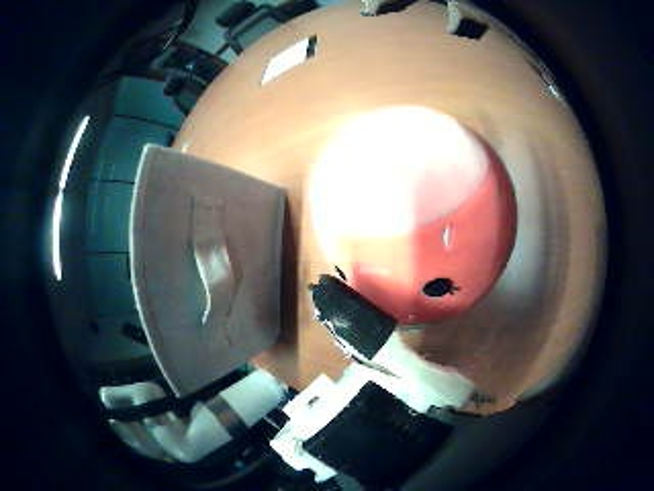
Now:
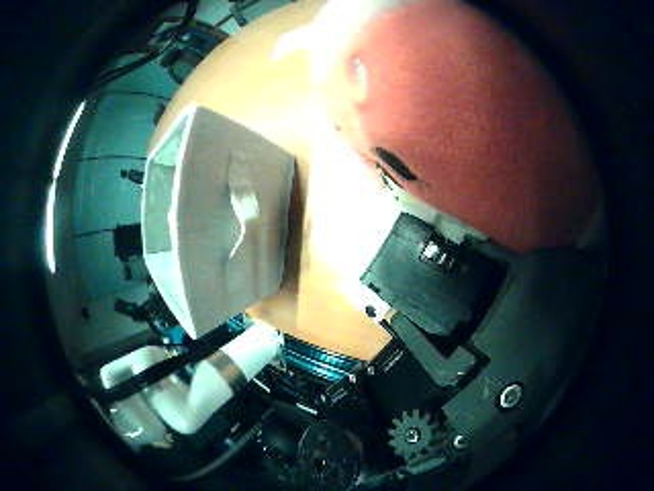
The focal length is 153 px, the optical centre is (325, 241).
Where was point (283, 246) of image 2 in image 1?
[278, 296]
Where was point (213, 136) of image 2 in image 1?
[171, 183]
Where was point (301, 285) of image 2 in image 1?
[299, 343]
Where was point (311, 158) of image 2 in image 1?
[303, 194]
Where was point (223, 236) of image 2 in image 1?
[191, 301]
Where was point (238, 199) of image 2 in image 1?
[203, 259]
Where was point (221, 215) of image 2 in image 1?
[187, 278]
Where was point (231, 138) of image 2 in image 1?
[194, 182]
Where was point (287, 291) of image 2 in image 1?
[284, 347]
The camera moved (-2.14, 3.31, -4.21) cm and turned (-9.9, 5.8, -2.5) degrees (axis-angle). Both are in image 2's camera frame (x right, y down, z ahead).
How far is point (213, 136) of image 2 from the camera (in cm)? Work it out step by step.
Match in image 1: (171, 183)
Lens distortion: too large to triangulate
Depth ~ 9.8 cm
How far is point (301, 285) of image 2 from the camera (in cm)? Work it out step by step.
Match in image 1: (299, 343)
Lens distortion: too large to triangulate
Depth ~ 24.5 cm
